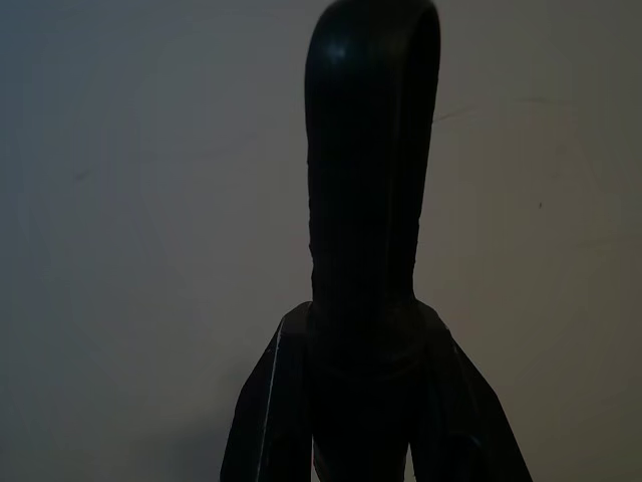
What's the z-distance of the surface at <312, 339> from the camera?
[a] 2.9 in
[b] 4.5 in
[a] 2.9 in
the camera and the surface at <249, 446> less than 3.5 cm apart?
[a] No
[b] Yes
[a] No
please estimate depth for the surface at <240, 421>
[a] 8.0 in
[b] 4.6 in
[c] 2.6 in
[c] 2.6 in
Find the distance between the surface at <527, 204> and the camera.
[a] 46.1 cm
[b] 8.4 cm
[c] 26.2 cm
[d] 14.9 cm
[c] 26.2 cm
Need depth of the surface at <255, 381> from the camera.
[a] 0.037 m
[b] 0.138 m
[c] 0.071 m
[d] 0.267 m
[c] 0.071 m
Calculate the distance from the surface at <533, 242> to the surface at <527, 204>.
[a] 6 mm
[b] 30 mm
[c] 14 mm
[b] 30 mm
